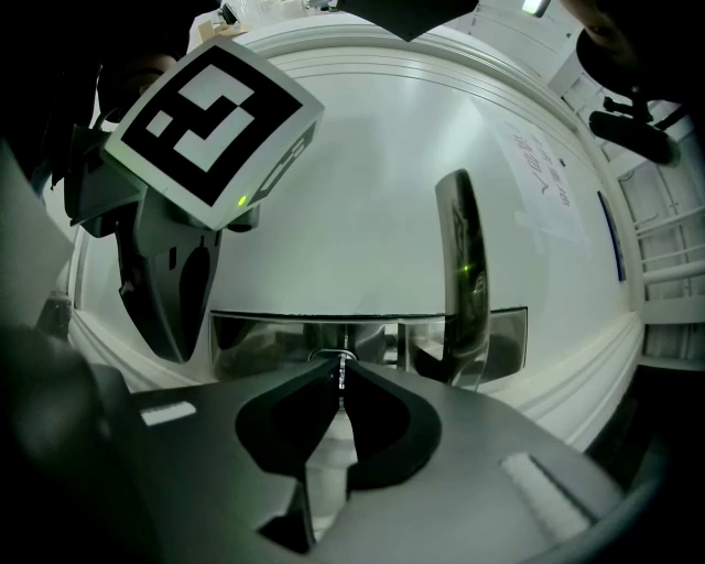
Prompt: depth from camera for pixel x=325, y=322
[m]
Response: 0.126

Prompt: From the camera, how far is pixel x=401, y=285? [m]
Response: 0.139

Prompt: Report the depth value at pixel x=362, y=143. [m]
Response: 0.163

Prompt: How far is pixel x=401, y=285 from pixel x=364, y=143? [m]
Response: 0.168

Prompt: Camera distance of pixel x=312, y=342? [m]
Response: 0.123

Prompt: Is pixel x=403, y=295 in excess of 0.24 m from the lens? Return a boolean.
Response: False

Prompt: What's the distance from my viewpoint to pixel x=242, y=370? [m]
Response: 0.122

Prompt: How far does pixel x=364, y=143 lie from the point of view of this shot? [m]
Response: 0.163

